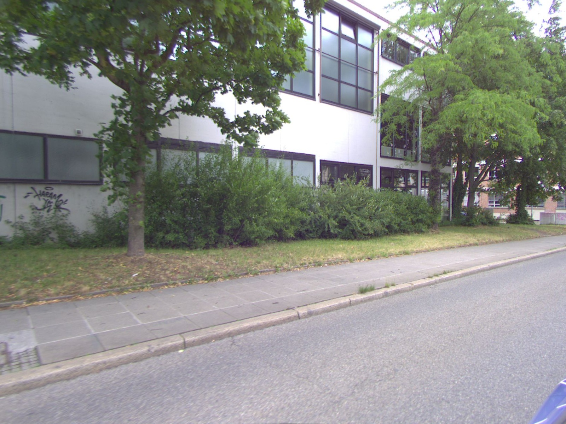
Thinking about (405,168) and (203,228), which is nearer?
(203,228)

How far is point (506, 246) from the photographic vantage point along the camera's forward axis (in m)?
13.3

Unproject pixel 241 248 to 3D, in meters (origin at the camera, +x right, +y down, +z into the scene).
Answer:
(-1.05, 0.90, 8.88)

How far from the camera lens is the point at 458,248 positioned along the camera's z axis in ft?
39.1

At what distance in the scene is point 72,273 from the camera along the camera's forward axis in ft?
18.8

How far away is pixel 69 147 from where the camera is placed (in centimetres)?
1022

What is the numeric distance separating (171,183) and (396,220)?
9672mm

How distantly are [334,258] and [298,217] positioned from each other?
3.71 meters

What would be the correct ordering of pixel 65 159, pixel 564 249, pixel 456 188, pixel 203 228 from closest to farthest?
1. pixel 203 228
2. pixel 65 159
3. pixel 564 249
4. pixel 456 188

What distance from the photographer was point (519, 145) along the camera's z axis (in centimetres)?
1616

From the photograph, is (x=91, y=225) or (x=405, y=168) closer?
(x=91, y=225)

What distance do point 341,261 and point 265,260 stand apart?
6.65 feet

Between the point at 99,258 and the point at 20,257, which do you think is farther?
the point at 20,257

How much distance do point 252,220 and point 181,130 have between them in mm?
4440

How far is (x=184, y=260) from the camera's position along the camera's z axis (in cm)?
704

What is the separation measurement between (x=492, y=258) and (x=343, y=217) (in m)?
5.05

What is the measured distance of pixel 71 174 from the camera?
10.3 meters

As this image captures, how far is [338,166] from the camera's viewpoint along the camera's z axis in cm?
1995

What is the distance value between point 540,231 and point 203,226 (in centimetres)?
2014

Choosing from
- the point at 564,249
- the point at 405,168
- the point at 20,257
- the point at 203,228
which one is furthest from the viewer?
the point at 405,168

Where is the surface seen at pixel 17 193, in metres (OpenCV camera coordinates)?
(-7.08, -0.47, 9.50)

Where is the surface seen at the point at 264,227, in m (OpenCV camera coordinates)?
(-0.51, 0.43, 9.92)

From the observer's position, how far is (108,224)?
10.0 meters
